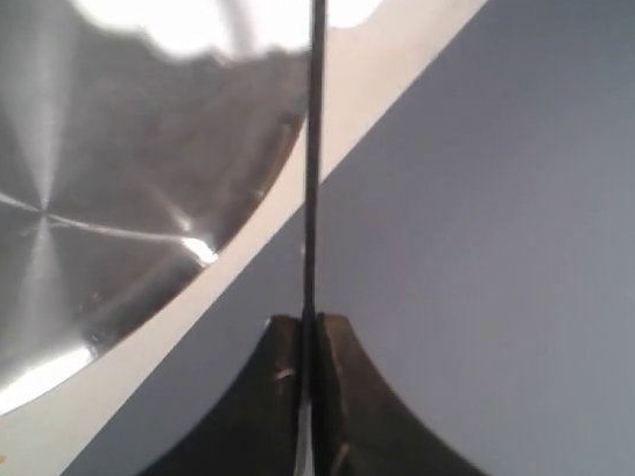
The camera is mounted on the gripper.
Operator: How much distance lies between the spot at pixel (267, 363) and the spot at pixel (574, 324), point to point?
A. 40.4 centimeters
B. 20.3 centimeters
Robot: A.
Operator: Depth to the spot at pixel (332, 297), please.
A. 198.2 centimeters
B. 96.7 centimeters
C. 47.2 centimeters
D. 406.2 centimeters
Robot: C.
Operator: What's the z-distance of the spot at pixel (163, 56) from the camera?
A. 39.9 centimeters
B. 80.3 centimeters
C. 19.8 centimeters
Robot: C.
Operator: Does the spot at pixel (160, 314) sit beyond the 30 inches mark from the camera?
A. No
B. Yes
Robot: A.
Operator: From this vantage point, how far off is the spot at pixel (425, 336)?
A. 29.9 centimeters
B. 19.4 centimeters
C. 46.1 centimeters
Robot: C.
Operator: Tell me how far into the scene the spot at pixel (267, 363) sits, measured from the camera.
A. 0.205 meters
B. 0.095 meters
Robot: B.
